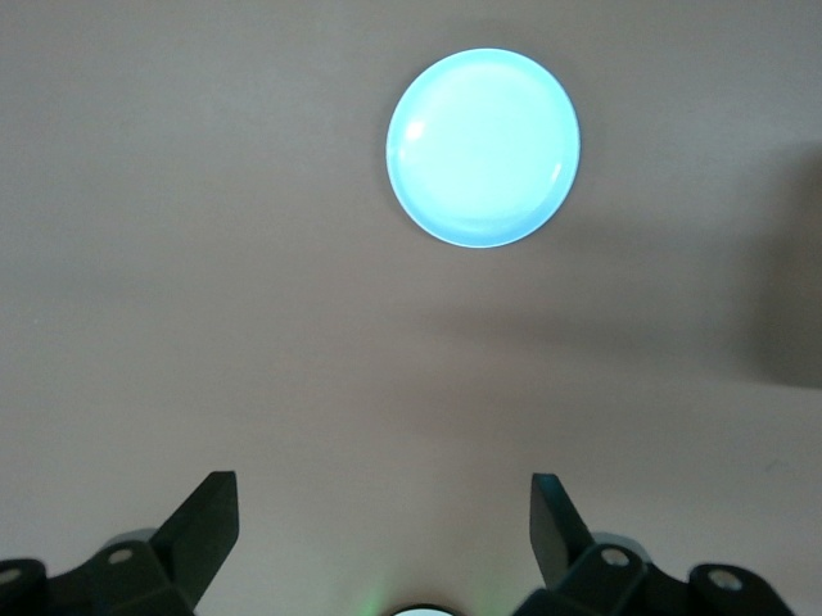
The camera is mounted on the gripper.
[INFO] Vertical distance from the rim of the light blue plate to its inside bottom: 1.0 cm
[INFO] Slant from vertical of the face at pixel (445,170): 89°
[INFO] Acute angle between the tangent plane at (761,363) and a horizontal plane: 0°
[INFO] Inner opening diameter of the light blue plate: 17.4 cm
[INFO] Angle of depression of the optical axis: 74°
